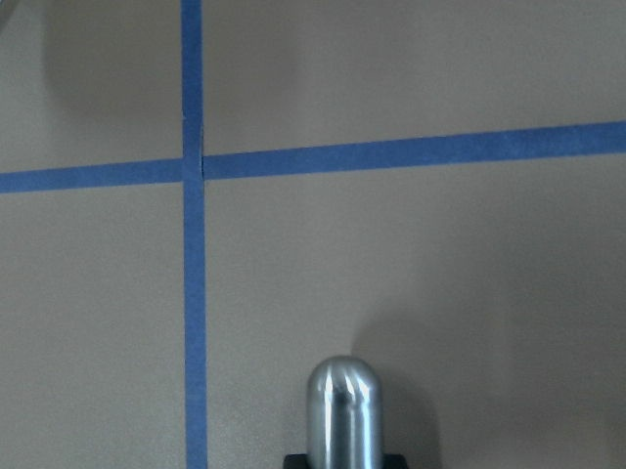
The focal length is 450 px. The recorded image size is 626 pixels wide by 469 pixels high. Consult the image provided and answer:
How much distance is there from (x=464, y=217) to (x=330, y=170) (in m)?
0.05

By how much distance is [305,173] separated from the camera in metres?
0.17

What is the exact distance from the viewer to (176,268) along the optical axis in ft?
0.61

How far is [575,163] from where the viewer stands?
0.14 meters

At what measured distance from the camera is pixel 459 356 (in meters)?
0.15

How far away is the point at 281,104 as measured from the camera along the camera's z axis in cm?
17.3

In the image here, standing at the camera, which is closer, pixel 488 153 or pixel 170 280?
pixel 488 153

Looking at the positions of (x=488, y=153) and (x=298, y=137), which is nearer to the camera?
(x=488, y=153)

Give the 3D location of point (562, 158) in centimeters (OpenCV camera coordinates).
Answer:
(7.8, -2.5, 14.3)

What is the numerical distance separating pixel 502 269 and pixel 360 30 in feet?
0.32

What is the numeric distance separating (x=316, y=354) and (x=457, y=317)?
0.171 ft

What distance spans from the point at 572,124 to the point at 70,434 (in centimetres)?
23.6

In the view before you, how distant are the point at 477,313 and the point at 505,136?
0.06 metres

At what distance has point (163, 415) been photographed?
0.619ft

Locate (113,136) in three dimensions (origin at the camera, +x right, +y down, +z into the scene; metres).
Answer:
(-0.087, -0.044, 0.198)

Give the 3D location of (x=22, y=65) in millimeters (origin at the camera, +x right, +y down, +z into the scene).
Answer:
(-138, -82, 215)

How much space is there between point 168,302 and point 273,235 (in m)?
0.05

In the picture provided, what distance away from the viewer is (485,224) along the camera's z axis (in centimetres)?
15.0

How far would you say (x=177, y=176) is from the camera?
0.19 metres

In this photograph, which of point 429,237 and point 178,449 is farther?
point 178,449

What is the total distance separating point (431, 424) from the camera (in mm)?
155
